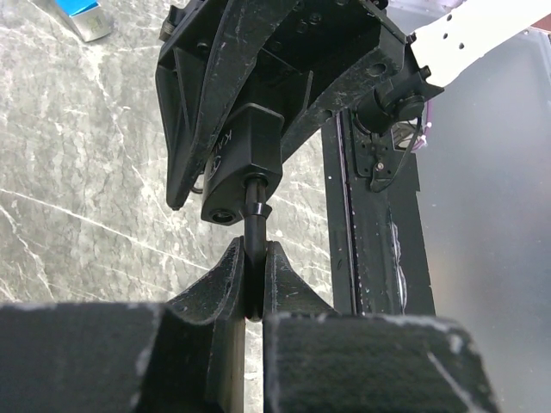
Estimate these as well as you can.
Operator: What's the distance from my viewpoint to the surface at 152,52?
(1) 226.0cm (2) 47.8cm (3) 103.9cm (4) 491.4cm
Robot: 2
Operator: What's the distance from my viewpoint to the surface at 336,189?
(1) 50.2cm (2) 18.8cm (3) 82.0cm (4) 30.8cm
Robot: 1
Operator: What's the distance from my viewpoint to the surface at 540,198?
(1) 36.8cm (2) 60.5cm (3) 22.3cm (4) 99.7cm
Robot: 2
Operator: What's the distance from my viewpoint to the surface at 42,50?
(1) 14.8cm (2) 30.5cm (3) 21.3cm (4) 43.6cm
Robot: 4
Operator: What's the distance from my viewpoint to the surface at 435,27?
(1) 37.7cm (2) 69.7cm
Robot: 1
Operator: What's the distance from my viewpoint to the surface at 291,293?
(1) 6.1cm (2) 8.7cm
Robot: 2
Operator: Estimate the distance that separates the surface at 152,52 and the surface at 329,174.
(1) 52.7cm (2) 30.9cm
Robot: 2
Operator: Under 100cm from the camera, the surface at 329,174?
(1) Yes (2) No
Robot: 1
